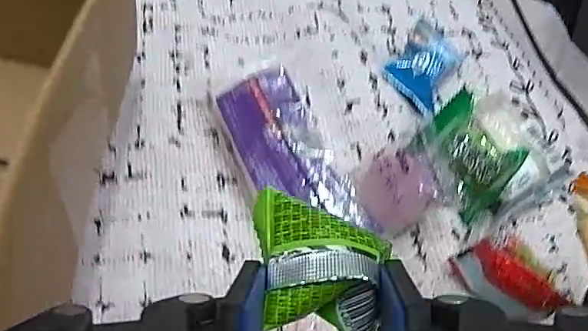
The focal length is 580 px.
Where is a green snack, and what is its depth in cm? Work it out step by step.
Pixel: (461, 146)
Opposite edges: (432, 122), (503, 193)
Apparent span = √((503 − 432)² + (193 − 122)²) = 100 px
Actual span ≈ 5.6 cm
Distance = focal length × actual span / apparent span = 580 × 5.6 / 100 = 32.5 cm
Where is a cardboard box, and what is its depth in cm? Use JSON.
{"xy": [13, 7], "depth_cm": 26.4}
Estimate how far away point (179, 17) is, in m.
0.354
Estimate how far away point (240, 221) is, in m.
0.277
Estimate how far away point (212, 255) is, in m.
0.260
